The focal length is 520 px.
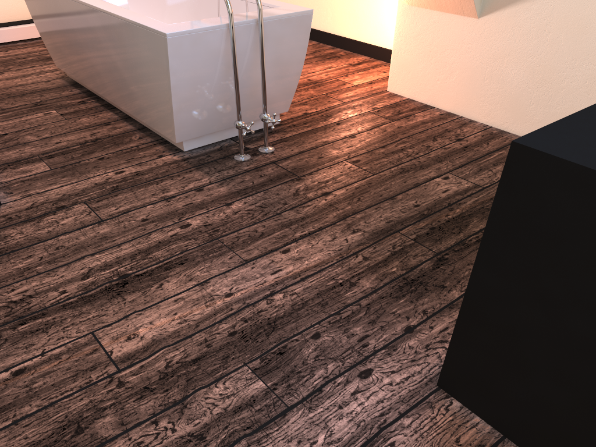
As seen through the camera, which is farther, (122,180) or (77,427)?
(122,180)

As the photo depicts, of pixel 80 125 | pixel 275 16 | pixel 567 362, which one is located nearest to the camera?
pixel 567 362

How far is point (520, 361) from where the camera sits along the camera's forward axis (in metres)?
1.20

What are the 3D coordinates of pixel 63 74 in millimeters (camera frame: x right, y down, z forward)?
(-1763, -1272, 3872)

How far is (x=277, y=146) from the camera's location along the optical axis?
2815 millimetres

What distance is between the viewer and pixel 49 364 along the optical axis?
156 centimetres

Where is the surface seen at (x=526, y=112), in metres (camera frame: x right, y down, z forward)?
(1.26, -0.73, 2.85)

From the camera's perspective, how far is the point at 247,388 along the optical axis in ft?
4.89

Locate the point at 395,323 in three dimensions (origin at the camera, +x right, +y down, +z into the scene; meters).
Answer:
(0.32, 0.26, 1.70)

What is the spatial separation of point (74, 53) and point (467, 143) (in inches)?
96.3

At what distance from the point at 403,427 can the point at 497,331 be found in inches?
15.3

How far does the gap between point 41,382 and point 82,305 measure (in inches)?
12.8

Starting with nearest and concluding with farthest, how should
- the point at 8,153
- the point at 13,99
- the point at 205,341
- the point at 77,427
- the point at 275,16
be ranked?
the point at 77,427 < the point at 205,341 < the point at 275,16 < the point at 8,153 < the point at 13,99

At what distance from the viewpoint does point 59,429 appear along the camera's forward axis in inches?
54.4

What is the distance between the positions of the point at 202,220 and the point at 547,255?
4.90 ft

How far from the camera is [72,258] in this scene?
198 centimetres

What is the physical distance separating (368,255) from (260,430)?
2.80 feet

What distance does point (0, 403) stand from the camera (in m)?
1.45

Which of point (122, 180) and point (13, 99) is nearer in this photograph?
point (122, 180)

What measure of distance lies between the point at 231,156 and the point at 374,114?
3.38 ft

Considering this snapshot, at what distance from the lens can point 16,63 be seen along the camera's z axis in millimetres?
4122

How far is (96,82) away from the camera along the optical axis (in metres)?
3.16

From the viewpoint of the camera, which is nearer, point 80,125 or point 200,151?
point 200,151
